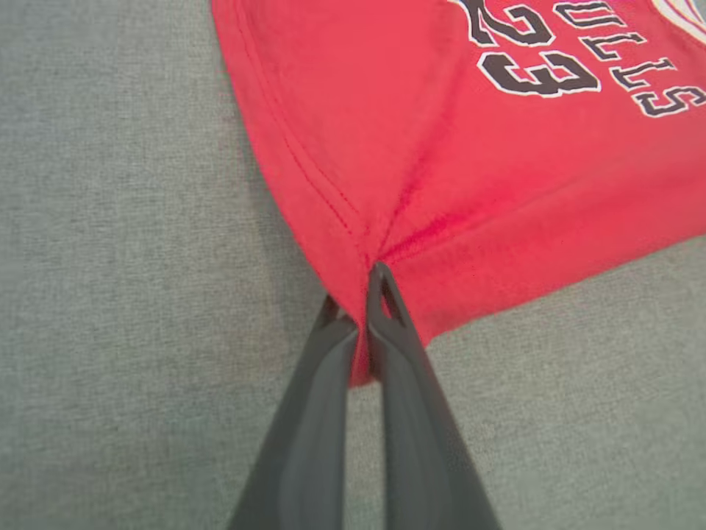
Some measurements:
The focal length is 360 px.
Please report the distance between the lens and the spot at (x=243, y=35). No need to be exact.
~16 centimetres

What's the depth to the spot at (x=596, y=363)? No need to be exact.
~16 centimetres

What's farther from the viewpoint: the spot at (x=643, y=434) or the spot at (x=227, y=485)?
the spot at (x=643, y=434)

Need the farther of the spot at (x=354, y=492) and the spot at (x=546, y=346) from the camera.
the spot at (x=546, y=346)

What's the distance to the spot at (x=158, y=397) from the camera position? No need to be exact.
~12 centimetres

